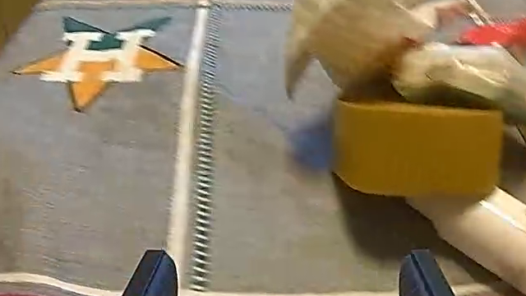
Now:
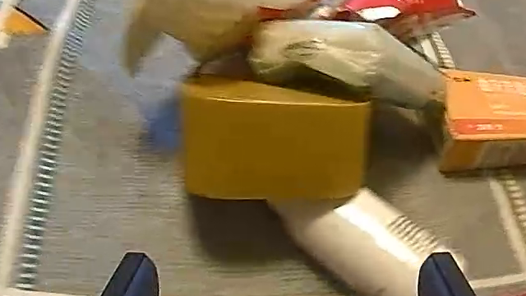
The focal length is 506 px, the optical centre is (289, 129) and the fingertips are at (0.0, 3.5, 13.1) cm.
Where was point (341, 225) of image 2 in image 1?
[486, 217]
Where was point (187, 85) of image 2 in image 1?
[347, 103]
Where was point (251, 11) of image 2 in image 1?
[395, 40]
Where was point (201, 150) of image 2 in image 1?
[368, 157]
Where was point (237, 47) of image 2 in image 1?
[378, 73]
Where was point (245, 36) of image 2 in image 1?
[386, 64]
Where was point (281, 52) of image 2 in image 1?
[423, 73]
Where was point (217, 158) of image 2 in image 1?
[384, 163]
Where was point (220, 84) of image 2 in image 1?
[372, 103]
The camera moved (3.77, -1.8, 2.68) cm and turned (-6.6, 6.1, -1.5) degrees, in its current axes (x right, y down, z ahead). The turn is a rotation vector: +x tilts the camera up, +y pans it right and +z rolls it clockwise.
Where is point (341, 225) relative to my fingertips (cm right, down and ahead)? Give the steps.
In image 1: (486, 217)
Lens distortion: too large to triangulate
Depth ≈ 16.3 cm
Right of the camera = (x - centre x) · depth / focal length = (341 - 289) · 16.3 / 506 = 1.7 cm
Down from the camera = (y - centre y) · depth / focal length = (225 - 129) · 16.3 / 506 = 3.1 cm
Offset = (right, down, depth) - fingertips = (1.7, 3.1, 16.3) - (0.0, 3.5, 13.1) = (1.7, -0.4, 3.2) cm
If I closed now, would that point be between the fingertips? no
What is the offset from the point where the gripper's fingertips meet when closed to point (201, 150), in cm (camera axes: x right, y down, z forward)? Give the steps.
In image 1: (368, 157)
Lens distortion: small
With the camera's turn undone = (368, 157) rotated by (6.6, -6.1, 1.5) degrees = (313, 100)
Parallax in x = 313 - 201 = 112 px
Pixels from centre = 313 - 289 = 24 px
Depth = (focal length · move right - pixels from centre · move ahead) / parallax = (506 · 3.77 - 24 · 2.68) / 112 = (1907.62 - 64.32) / 112 = 1843.3 / 112 = 16.5 cm
Right of the camera = (x - centre x) · depth / focal length = (201 - 289) · 16.5 / 506 = -2.9 cm
Down from the camera = (y - centre y) · depth / focal length = (150 - 129) · 16.5 / 506 = 0.7 cm
Offset = (right, down, depth) - fingertips = (-2.9, 0.7, 16.5) - (0.0, 3.5, 13.1) = (-2.9, -2.8, 3.4) cm
If I closed now, would that point be between the fingertips? no
